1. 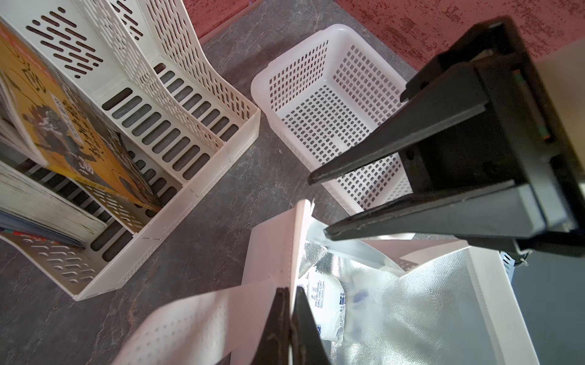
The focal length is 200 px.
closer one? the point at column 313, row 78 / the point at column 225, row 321 point at column 225, row 321
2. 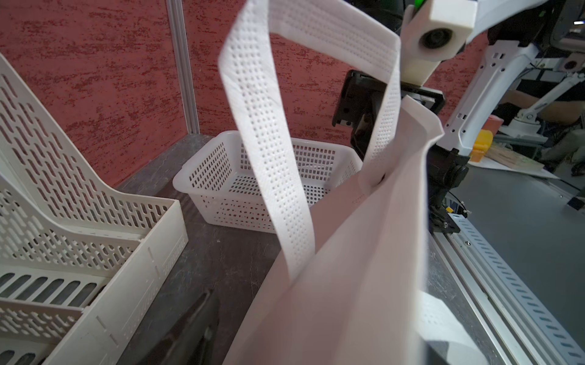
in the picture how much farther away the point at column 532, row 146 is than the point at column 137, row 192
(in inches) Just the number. 24.2
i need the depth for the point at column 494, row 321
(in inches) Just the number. 12.3
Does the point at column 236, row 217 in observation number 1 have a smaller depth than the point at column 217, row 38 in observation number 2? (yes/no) yes
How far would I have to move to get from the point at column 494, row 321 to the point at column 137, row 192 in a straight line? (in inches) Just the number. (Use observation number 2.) 27.4
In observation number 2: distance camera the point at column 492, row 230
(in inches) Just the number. 19.0
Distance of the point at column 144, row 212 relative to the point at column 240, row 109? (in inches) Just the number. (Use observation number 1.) 9.0
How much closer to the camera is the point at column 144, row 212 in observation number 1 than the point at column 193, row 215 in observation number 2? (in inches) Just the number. 3.7
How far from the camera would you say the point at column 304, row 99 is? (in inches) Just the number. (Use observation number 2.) 29.1
